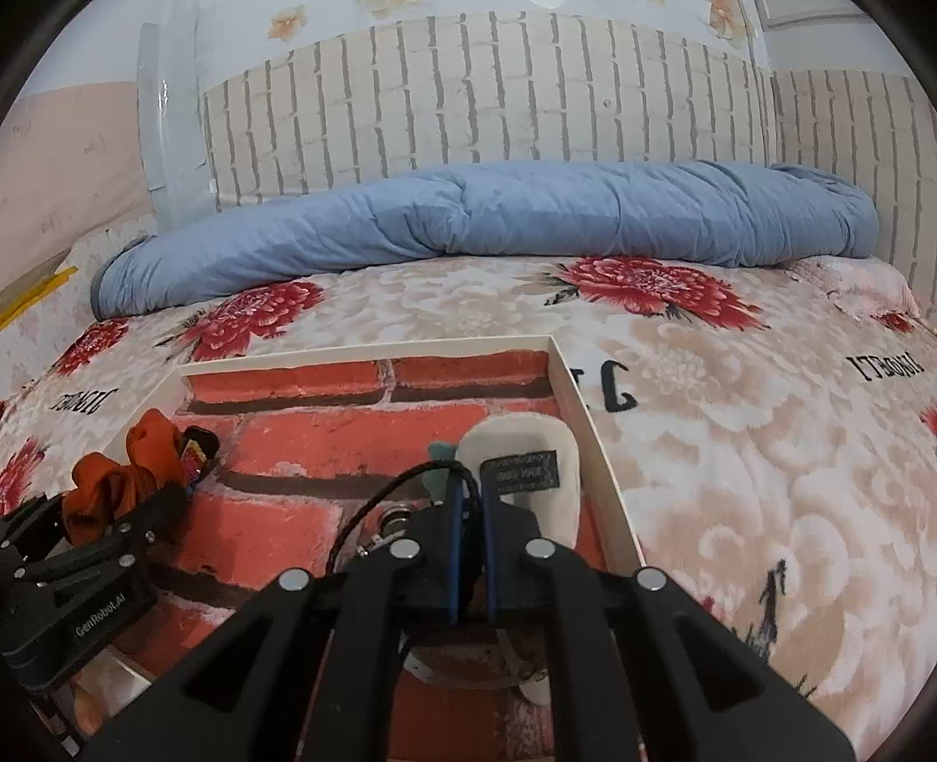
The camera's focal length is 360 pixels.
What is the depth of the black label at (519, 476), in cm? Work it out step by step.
Physical size ≈ 1.6 cm
Edge pixels: (517, 454), (521, 493)
Size in pixels = √((521 − 517)² + (493 − 454)²) = 39 px
Distance = focal length × physical size ÷ size in pixels = 360 × 1.6 ÷ 39 = 14.8 cm
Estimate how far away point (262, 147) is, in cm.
76.6
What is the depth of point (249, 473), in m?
0.194
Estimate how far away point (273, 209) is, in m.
0.575
